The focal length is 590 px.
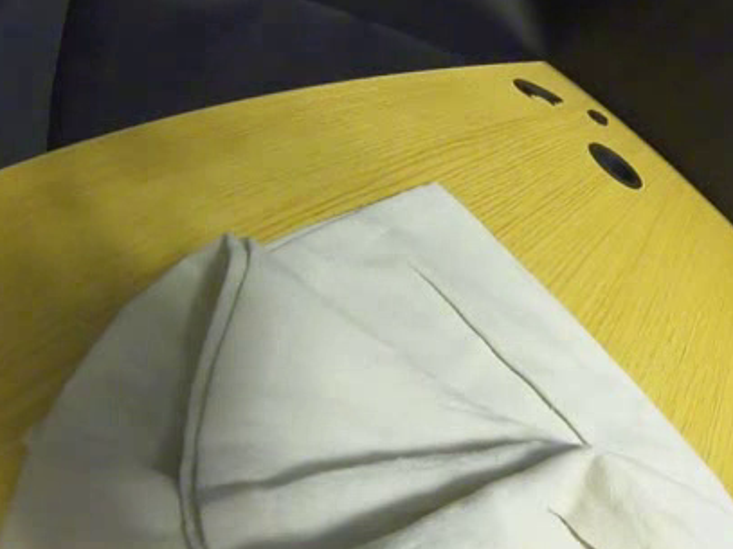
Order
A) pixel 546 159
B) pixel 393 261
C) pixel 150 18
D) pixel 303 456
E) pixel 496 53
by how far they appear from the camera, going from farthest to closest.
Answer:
pixel 496 53 > pixel 150 18 > pixel 546 159 > pixel 393 261 > pixel 303 456

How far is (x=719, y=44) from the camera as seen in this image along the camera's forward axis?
41.6cm

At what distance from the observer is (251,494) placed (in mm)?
125

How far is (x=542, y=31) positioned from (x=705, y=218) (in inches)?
10.81

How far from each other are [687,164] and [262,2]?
462mm

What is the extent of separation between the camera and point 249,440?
5.34 inches

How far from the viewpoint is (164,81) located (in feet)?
1.684

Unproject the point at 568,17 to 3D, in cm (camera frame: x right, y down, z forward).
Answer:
(19.0, -30.6, 50.8)

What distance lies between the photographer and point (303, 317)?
0.545 feet

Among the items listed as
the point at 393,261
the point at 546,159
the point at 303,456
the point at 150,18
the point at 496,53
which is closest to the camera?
the point at 303,456

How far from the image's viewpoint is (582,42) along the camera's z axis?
0.517 m

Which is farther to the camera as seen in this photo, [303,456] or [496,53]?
[496,53]

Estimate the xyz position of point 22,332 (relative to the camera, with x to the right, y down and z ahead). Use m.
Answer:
(-0.096, 0.014, 0.140)

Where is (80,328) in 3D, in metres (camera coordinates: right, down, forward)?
(-0.081, 0.014, 0.148)

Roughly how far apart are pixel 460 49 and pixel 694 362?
444 millimetres

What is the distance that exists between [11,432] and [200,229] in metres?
0.099

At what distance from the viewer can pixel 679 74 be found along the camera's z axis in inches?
18.38

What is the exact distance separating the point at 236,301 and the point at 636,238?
290 mm

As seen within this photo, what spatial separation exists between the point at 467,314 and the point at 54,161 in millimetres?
168

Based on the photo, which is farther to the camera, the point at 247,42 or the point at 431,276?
the point at 247,42

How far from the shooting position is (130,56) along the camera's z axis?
476 millimetres

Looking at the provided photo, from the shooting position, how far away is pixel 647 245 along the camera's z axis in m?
0.353

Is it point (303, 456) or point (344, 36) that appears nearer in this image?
point (303, 456)
